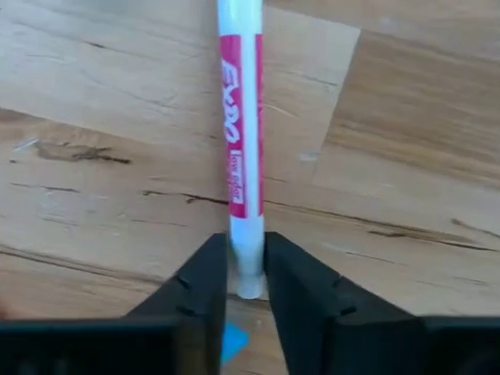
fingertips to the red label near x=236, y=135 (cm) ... 4.3
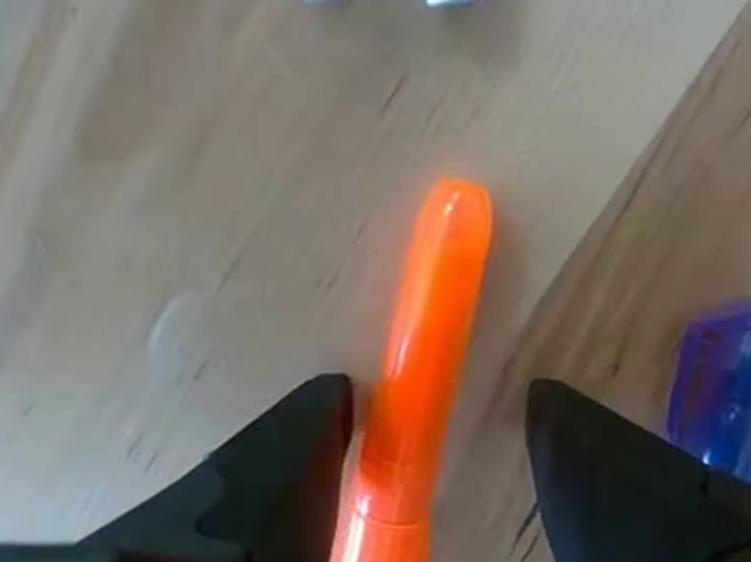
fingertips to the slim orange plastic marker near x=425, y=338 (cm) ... 2.1
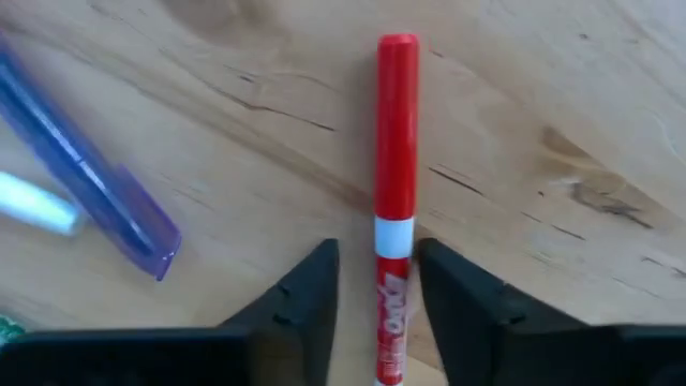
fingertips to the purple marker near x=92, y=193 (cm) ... 7.8
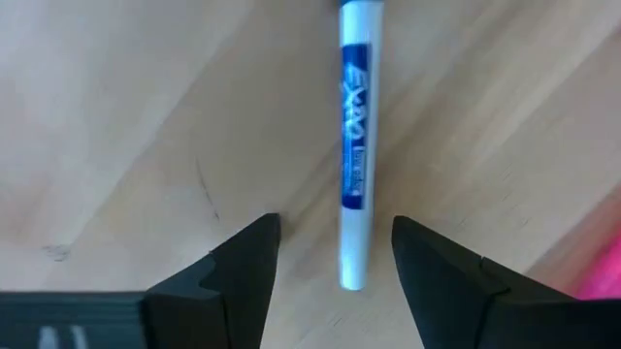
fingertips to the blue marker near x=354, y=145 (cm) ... 3.6
